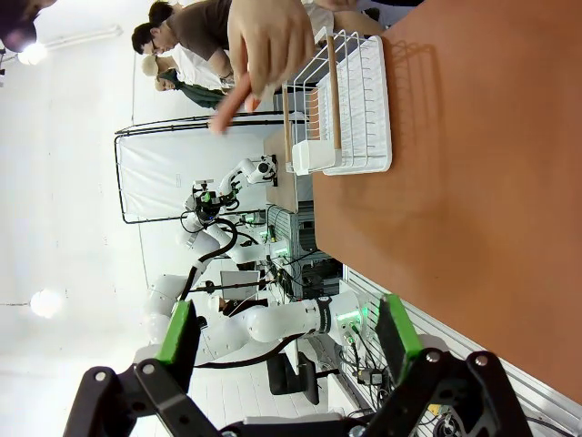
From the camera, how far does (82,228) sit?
12.214 ft

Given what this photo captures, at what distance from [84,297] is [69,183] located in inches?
60.00

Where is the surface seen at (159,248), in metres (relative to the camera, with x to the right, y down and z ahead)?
(-1.688, 0.301, 4.008)

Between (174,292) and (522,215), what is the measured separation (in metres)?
1.065

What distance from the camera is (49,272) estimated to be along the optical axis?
142.96 inches

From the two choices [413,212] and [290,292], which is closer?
[413,212]

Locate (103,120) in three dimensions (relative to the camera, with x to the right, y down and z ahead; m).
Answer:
(-2.442, -1.343, 3.674)

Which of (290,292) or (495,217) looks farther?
(290,292)

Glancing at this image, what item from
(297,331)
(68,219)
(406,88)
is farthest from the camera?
(68,219)

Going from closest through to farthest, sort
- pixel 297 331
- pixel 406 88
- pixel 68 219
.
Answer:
pixel 406 88 → pixel 297 331 → pixel 68 219

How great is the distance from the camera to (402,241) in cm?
69.4

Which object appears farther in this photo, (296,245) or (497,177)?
(296,245)

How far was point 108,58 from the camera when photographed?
3585 millimetres

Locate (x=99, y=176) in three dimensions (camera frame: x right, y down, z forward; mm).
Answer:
(-2463, -618, 3734)

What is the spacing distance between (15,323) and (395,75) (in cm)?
543.8

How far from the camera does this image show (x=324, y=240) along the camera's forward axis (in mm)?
1225

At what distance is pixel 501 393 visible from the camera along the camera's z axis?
0.075m

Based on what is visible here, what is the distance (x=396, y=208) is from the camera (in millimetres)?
716

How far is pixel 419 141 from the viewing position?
60.5cm

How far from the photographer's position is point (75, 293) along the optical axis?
3.754m

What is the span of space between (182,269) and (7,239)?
267.1 cm

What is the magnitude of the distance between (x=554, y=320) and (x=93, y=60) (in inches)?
195.81

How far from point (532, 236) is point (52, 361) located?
4885 millimetres
